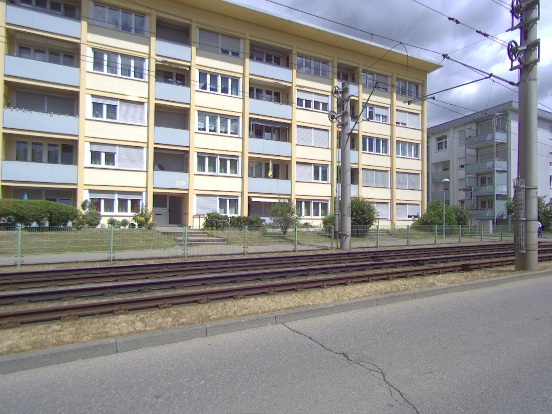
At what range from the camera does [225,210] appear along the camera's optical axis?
904 inches

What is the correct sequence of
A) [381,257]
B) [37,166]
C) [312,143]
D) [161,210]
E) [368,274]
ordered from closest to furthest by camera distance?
[368,274] < [381,257] < [37,166] < [161,210] < [312,143]

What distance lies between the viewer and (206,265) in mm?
9628

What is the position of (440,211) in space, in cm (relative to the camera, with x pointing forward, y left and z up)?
(2652, -1242, -35)

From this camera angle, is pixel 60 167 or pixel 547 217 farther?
pixel 547 217

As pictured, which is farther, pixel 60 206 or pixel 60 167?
pixel 60 167

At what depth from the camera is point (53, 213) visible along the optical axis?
1607cm

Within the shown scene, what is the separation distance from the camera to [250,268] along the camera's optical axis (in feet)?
33.2

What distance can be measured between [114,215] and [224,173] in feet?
24.0

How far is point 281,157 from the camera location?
1015 inches

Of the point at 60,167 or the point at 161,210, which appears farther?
the point at 161,210

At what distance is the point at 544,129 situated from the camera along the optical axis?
42.0 meters

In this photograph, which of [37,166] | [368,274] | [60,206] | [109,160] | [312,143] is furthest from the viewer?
[312,143]

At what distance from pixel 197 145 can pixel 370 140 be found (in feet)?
56.5

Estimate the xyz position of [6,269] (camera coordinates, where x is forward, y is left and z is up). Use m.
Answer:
(8.26, 6.85, -1.53)

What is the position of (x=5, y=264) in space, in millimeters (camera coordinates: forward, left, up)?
(9373, 7794, -1577)

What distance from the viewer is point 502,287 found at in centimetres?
722

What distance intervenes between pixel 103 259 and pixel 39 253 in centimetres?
281

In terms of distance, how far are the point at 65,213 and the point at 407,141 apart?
1090 inches

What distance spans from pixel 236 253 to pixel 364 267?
16.3ft

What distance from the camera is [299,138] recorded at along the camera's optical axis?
1013 inches

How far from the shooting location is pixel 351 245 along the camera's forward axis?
16930 millimetres

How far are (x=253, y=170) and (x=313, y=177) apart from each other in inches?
188
